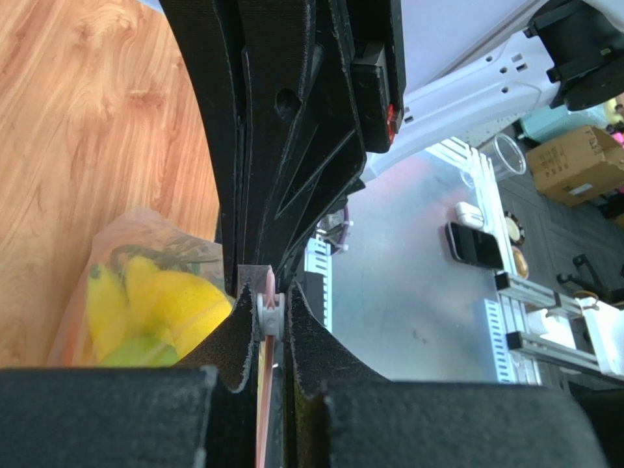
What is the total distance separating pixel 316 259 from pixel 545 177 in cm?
328.4

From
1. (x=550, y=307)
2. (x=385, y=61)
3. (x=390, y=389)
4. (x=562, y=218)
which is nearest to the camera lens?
(x=390, y=389)

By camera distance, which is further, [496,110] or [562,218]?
[562,218]

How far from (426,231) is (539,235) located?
2.628 metres

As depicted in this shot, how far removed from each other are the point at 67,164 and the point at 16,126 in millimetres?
59

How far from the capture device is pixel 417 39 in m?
0.692

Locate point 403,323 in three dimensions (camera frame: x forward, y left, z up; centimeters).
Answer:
(61.4, -12.9, -12.8)

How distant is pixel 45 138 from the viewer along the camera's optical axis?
40.9 centimetres

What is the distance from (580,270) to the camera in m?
3.192

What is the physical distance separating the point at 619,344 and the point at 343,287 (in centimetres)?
65.1

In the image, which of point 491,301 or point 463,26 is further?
point 491,301

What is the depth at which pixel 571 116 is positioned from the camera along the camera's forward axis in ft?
10.403

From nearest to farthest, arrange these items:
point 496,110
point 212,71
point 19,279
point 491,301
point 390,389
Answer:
point 390,389
point 212,71
point 19,279
point 496,110
point 491,301

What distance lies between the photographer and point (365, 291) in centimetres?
59.4

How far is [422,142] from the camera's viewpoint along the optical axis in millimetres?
421

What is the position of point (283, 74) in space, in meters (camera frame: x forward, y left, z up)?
(0.122, 0.009, 0.046)

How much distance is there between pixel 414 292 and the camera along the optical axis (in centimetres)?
65.6

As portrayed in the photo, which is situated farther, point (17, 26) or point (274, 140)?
point (17, 26)

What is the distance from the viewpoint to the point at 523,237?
2799 mm

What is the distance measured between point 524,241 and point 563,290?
442 mm

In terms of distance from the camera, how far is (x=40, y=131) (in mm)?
408

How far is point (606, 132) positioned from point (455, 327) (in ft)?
10.970

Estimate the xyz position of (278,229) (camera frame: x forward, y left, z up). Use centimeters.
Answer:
(15.9, 1.3, 0.2)
